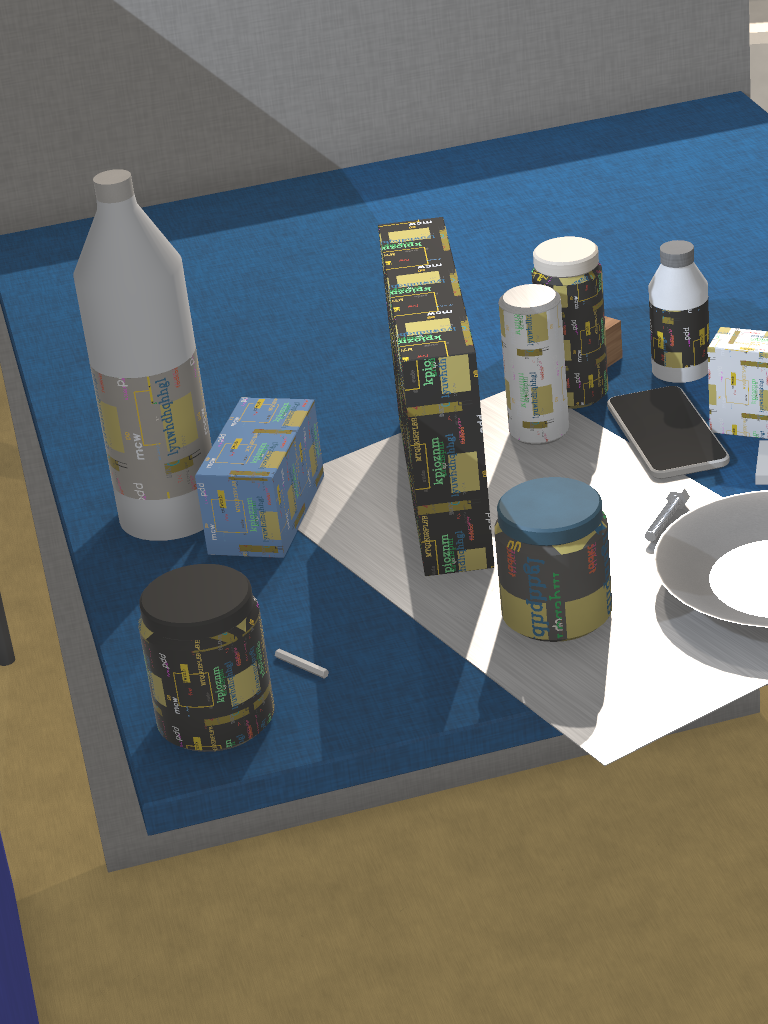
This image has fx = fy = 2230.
* **farther from lens, the bottle at (679, 315) or the box at (437, 397):** The bottle
* **measured depth of point (246, 369):** 2.1 meters
* **point (742, 674) distance to camera:** 1.6 meters
* **larger camera distance point (522, 610) or point (399, 1022):** Point (399, 1022)
* **greater camera distance (point (671, 289), point (39, 831)):** Point (39, 831)
* **point (560, 635) camera range:** 1.7 meters
